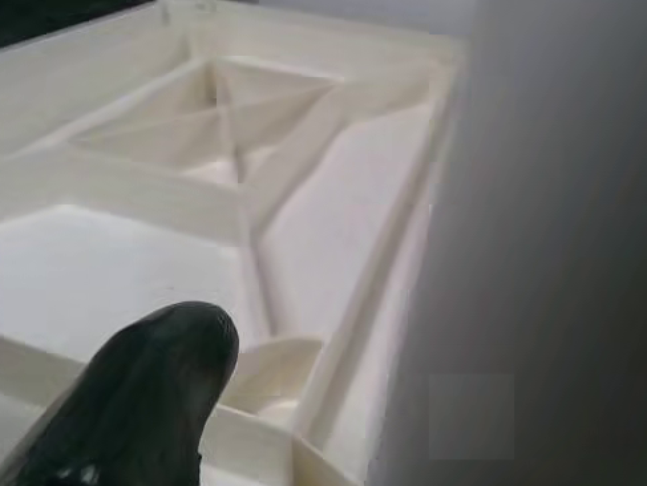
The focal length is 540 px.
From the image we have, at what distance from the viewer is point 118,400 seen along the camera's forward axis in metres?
0.066

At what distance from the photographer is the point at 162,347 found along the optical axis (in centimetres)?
7.6

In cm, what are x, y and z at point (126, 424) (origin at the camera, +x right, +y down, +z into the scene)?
(-2.3, 2.2, 6.4)

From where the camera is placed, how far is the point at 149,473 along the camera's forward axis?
0.065m

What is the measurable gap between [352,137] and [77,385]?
305 millimetres

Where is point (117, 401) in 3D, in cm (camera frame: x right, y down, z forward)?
(-2.5, 1.9, 6.5)

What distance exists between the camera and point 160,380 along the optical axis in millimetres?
71

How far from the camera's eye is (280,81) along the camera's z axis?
1.322 feet

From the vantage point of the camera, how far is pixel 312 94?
374 millimetres

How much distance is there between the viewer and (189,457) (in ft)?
0.245

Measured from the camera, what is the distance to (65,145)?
26.3cm

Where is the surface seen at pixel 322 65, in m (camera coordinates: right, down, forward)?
(0.000, -0.145, 0.443)

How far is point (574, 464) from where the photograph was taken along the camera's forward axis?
0.347 ft

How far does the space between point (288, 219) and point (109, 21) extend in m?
0.304
